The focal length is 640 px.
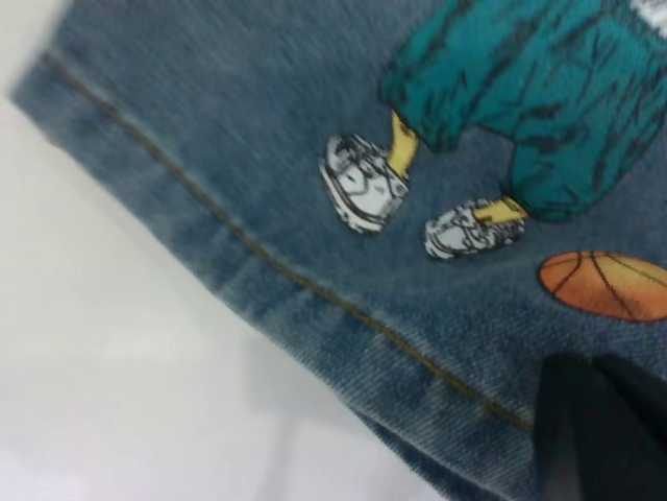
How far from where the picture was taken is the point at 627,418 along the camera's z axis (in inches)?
3.94

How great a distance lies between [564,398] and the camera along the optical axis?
0.107 m

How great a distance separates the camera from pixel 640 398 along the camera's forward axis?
10.6 cm

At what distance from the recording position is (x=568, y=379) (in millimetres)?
113

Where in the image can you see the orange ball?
[604,284]

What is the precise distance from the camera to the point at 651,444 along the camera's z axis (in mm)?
93

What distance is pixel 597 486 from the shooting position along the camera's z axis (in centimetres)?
8.3

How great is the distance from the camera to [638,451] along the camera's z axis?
0.301 ft

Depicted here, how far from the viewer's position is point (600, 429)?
3.83 inches
